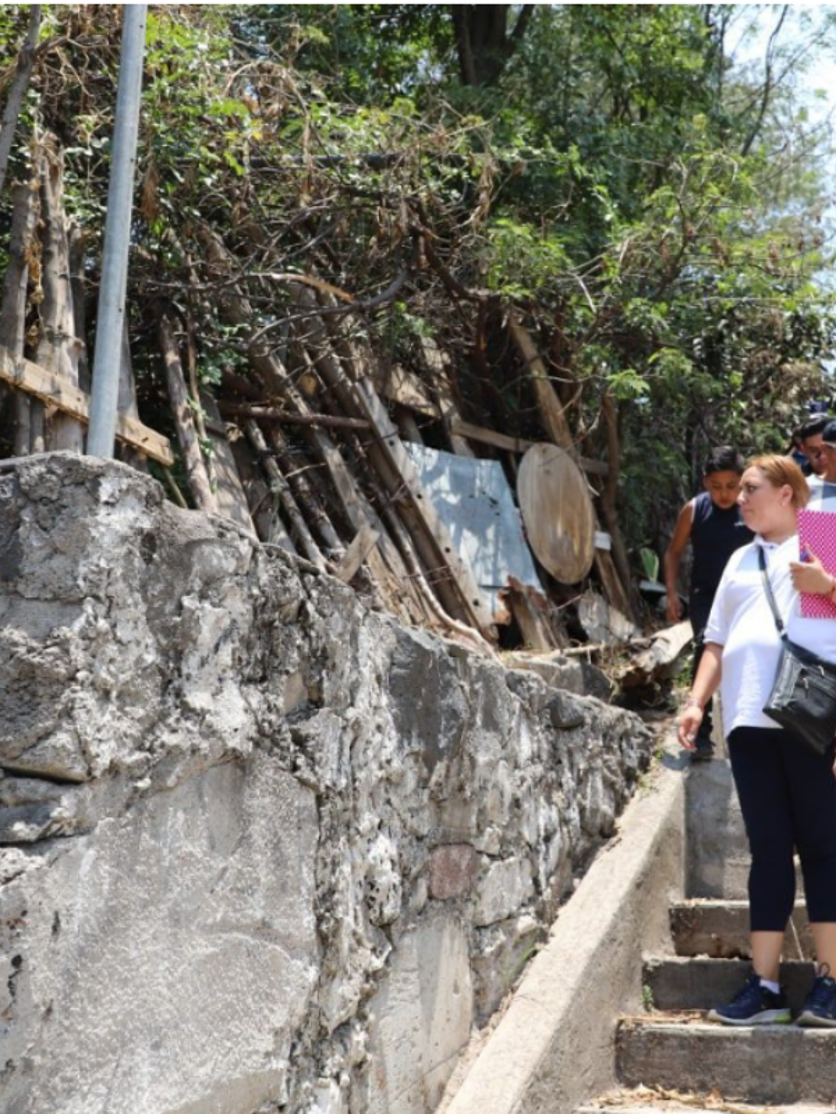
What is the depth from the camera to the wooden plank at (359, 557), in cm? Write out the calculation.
Edges: (372, 527), (340, 580)
Physical span across the view ≈ 29.5 cm
Span in the image = √((372 - 340)² + (580 - 527)²) = 62 px
Focal length ≈ 1400 px
Depth = focal length × physical span / span in the image = 1400 × 29.5 / 62 = 666.1 cm
